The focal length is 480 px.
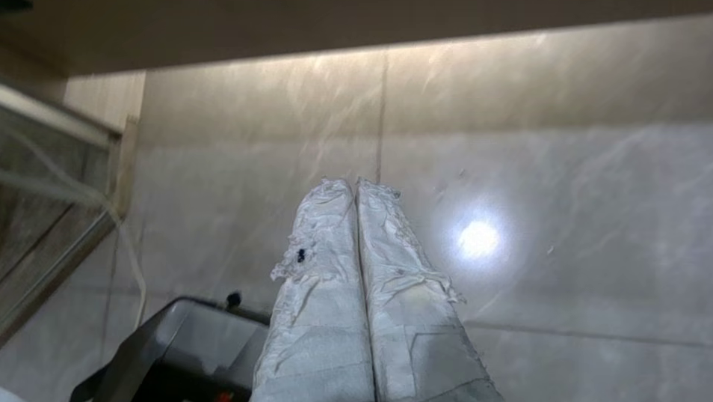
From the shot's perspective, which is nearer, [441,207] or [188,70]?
[441,207]

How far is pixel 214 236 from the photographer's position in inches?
38.38

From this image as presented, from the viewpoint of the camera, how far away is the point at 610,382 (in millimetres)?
747

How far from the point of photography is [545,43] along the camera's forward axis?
0.878 metres

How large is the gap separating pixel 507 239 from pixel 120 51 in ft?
2.336

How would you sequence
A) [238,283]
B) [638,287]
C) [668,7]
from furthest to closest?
[238,283], [638,287], [668,7]

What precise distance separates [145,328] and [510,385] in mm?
582

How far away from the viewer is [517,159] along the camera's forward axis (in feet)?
2.791

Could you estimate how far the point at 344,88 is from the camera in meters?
0.963

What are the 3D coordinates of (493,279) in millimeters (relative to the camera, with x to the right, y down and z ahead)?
(225, 131, 821)

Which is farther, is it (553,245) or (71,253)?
(71,253)

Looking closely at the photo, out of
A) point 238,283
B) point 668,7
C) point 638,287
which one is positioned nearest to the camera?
point 668,7

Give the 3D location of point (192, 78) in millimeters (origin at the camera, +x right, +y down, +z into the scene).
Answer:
(-370, -275, 1067)

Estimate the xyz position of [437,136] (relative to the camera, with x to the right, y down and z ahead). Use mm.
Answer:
(143, -115, 894)

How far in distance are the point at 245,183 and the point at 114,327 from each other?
1.415 ft

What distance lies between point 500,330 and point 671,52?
20.52 inches

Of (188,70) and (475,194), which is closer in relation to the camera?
(475,194)

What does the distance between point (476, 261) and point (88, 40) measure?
727 millimetres

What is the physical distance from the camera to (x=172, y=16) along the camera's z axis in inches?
26.09

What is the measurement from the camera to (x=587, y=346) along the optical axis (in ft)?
2.508

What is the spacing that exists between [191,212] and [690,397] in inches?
35.84

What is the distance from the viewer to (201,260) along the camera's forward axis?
3.187 feet

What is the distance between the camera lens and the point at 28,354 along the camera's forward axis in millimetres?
1036
